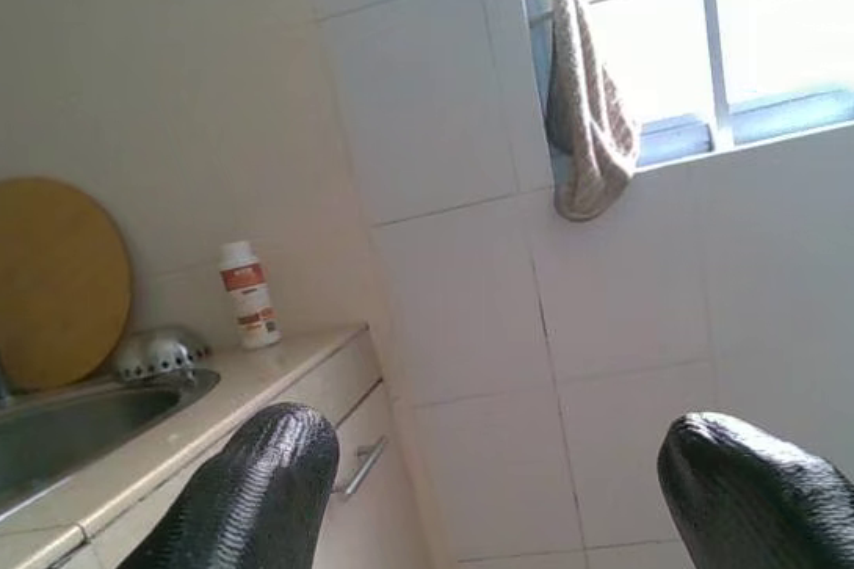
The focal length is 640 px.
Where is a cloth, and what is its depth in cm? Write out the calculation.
Position in the image: (589, 126)
Edge pixels: (593, 32), (593, 217)
Span in pixels = 217 - 32 = 185 px
Physical span ~ 21.5 cm
Distance = focal length * physical span / span in pixels = 640 * 21.5 / 185 = 74.4 cm
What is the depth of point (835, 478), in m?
0.071
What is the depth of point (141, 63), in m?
0.803
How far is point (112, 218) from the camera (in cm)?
83.8
